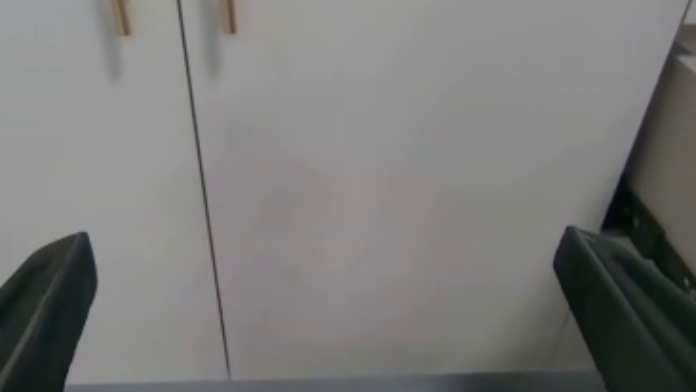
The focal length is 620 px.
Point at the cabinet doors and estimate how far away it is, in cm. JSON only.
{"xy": [438, 139], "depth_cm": 55.1}
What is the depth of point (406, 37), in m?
0.486
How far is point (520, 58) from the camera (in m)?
0.501
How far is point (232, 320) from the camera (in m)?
0.695
